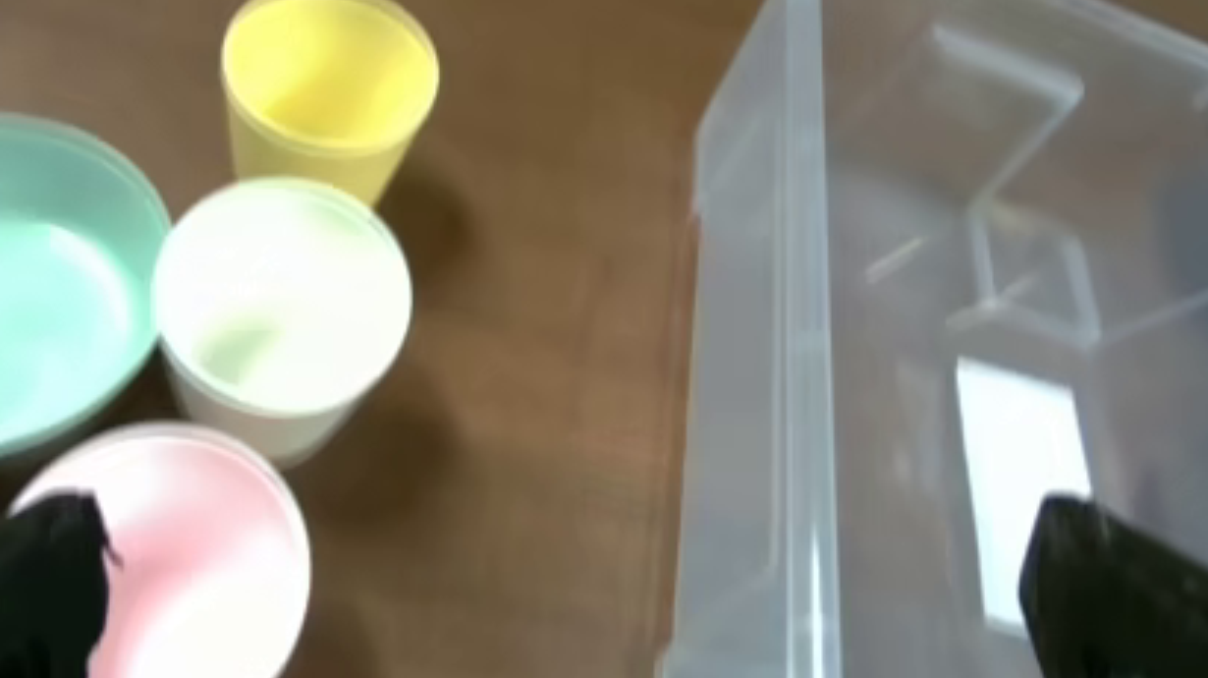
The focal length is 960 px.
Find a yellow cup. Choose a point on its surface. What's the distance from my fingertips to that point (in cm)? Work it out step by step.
Where the fingertips would meet: pixel (561, 540), depth ≈ 9.5 cm
Yellow cup: pixel (328, 57), depth ≈ 38.3 cm
Forward = object depth - fingertip depth = 38.3 - 9.5 = 28.8 cm
Right of the fingertips ≈ -9.6 cm
Down from the fingertips ≈ -9.2 cm
Distance = sqrt(forward^2 + right^2 + down^2) = sqrt(28.8^2 + (-9.6)^2 + (-9.2)^2) = 31.7 cm
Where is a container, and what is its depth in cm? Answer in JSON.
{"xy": [997, 169], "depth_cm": 51.6}
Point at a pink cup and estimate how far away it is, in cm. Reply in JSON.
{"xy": [210, 570], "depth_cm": 30.2}
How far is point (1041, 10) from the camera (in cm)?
44.8
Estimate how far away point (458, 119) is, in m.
0.460
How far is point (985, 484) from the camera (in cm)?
43.5
